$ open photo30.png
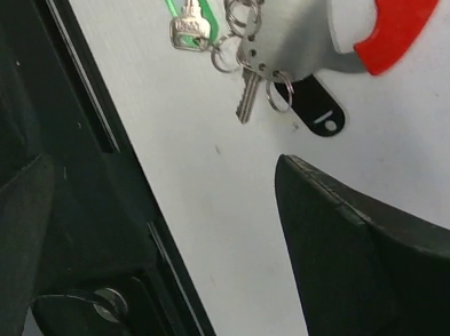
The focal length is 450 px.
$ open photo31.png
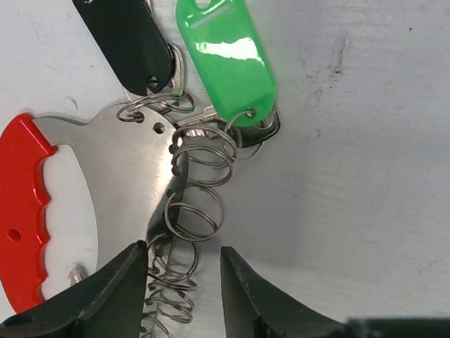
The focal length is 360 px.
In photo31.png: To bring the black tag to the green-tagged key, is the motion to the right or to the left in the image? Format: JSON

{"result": "right"}

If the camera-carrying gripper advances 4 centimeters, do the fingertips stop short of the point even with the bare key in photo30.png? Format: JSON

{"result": true}

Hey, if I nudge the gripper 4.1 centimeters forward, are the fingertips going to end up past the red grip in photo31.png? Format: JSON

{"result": true}

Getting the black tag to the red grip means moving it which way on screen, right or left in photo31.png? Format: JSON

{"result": "left"}

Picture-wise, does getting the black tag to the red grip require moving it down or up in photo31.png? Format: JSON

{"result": "down"}

